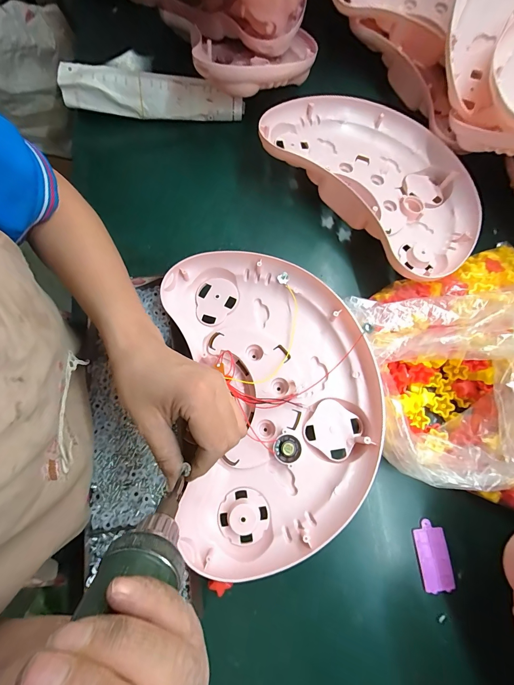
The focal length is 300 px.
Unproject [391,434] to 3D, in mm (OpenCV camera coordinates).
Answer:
(144, 100, 323)

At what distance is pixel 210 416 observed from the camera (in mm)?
220

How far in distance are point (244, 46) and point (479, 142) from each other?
0.402 metres

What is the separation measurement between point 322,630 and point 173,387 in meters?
0.319

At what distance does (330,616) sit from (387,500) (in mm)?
136

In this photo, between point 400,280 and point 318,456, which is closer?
point 318,456

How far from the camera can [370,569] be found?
1.106ft

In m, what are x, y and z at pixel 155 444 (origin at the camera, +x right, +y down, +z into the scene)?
(-0.077, 0.078, 0.228)

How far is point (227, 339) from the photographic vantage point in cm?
36.5

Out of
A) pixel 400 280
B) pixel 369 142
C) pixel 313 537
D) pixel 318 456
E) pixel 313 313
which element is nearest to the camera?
pixel 313 537

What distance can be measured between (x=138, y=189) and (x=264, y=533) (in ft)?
1.725

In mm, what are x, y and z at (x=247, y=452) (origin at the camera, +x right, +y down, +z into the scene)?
(-11, 120, 327)

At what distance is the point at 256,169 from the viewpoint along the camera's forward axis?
498 mm

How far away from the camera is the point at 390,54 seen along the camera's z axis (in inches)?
19.41

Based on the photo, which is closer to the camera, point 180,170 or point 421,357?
point 421,357

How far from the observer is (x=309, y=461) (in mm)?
332

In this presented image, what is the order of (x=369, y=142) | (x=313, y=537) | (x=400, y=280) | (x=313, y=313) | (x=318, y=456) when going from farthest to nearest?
(x=369, y=142)
(x=400, y=280)
(x=313, y=313)
(x=318, y=456)
(x=313, y=537)

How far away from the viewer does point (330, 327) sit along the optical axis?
36.6cm

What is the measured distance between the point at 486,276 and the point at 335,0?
0.494 meters

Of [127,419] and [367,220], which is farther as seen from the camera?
[367,220]

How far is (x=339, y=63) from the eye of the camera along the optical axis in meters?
0.568

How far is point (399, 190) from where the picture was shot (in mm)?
448

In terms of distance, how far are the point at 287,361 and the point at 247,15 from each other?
0.529 meters
